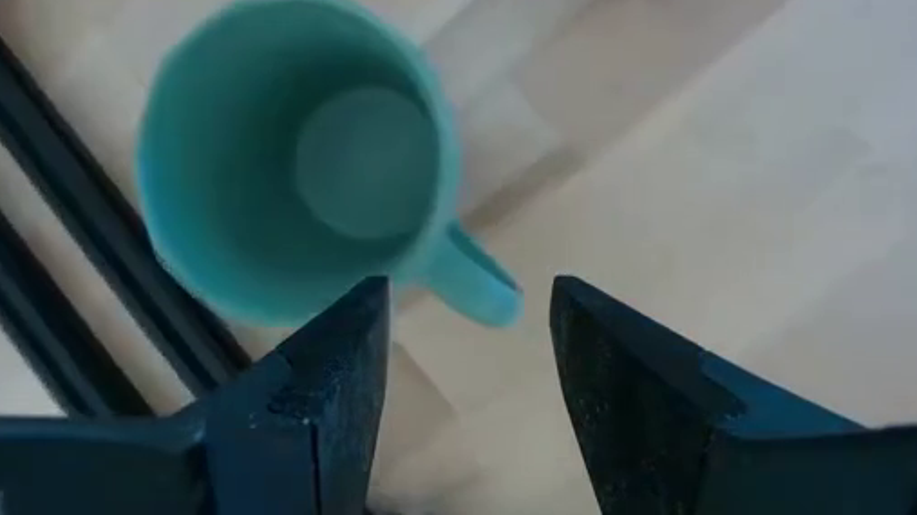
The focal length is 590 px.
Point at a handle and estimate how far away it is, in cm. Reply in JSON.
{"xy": [474, 271], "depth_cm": 15.6}
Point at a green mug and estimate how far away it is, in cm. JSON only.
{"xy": [297, 152], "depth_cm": 24.5}
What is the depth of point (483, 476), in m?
0.246
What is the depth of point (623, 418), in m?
0.076
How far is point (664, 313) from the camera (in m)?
0.231
